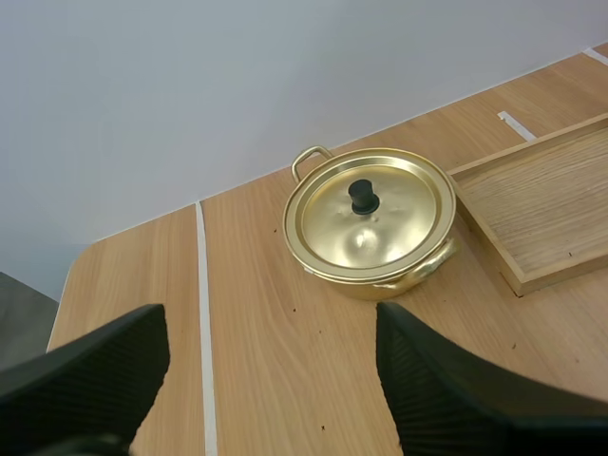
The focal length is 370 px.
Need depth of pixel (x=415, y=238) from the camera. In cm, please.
33.1 centimetres
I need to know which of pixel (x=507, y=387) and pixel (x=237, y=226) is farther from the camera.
pixel (x=237, y=226)
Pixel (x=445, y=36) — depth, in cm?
46.8 centimetres
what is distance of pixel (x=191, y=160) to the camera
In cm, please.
51.4 centimetres
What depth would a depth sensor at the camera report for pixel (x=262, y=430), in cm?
33.2 centimetres
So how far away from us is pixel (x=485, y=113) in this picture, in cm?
50.9 centimetres
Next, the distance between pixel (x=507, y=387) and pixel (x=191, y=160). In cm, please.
50.7 centimetres
